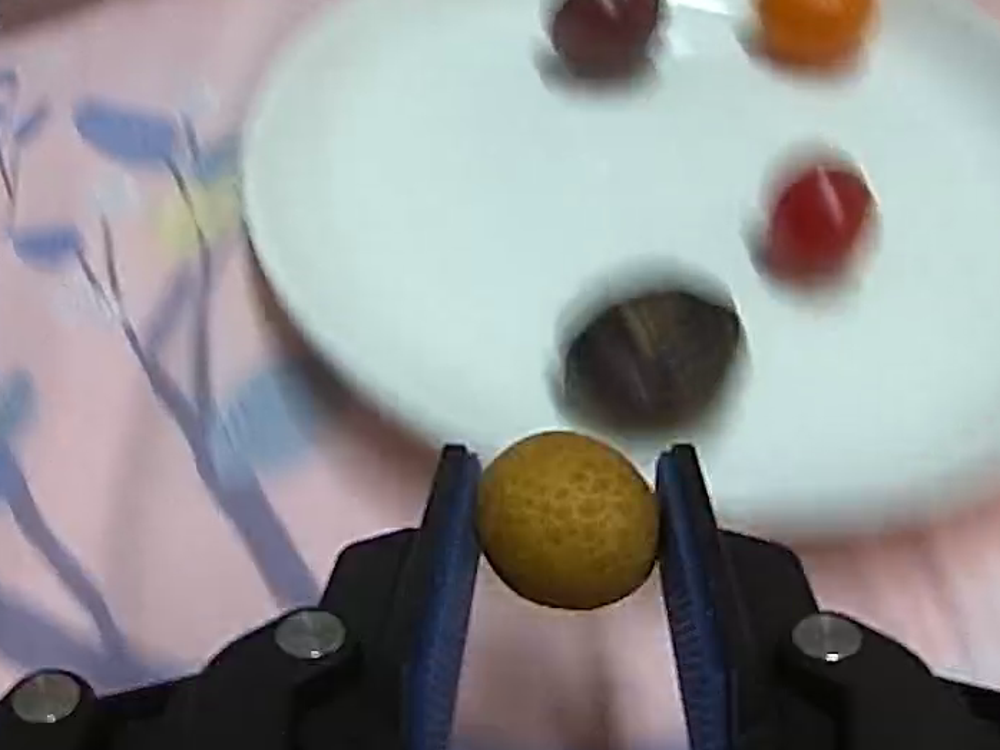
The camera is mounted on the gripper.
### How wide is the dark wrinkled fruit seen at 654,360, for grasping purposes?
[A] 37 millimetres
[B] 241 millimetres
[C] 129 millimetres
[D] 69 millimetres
A

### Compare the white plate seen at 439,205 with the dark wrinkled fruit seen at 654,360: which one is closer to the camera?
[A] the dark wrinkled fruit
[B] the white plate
A

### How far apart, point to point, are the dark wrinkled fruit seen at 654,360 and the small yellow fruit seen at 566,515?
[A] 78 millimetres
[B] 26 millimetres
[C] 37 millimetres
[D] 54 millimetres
A

